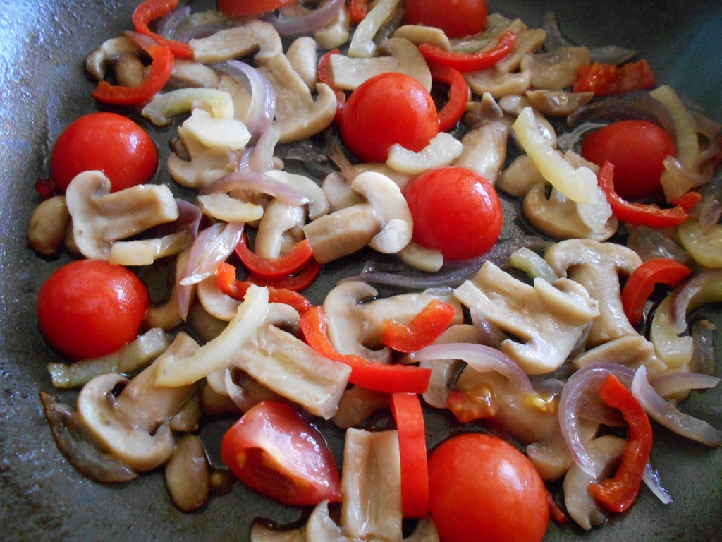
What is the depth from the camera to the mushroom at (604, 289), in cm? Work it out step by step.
Opposite edges: (591, 239), (591, 346)
Real size across the line of sight ≈ 3.5 cm
Apparent size = 346 − 239 = 107 px
Focal length ≈ 540 px
Distance from the camera = focal length × real size / apparent size = 540 × 3.5 / 107 = 17.7 cm
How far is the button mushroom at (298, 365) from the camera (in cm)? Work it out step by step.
Opposite edges: (245, 342), (341, 396)
Real size across the line of sight ≈ 3.3 cm
Apparent size = √((341 − 245)² + (396 − 342)²) = 110 px
Distance from the camera = focal length × real size / apparent size = 540 × 3.3 / 110 = 16.2 cm
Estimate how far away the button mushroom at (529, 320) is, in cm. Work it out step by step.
Opposite edges: (485, 261), (573, 349)
Real size across the line of sight ≈ 3.9 cm
Apparent size = √((573 − 485)² + (349 − 261)²) = 124 px
Distance from the camera = focal length × real size / apparent size = 540 × 3.9 / 124 = 17.0 cm
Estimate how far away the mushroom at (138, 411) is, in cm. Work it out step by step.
Opposite edges: (77, 411), (199, 346)
Real size across the line of sight ≈ 4.1 cm
Apparent size = √((199 − 77)² + (411 − 346)²) = 138 px
Distance from the camera = focal length × real size / apparent size = 540 × 4.1 / 138 = 16.0 cm
